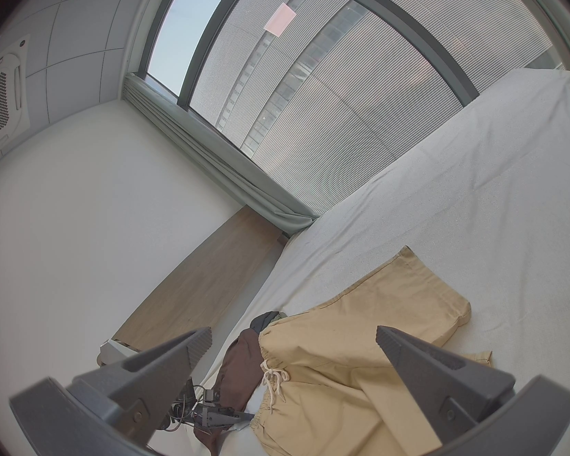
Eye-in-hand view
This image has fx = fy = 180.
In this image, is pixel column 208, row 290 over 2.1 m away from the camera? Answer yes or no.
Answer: No.
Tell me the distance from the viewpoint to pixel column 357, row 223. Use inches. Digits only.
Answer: 27.3
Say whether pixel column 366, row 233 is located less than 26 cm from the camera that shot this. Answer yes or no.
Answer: No.
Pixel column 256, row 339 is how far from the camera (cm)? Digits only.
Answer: 52.7
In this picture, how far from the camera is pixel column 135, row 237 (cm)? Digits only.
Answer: 90.9
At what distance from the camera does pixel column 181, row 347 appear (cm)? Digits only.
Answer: 6.2
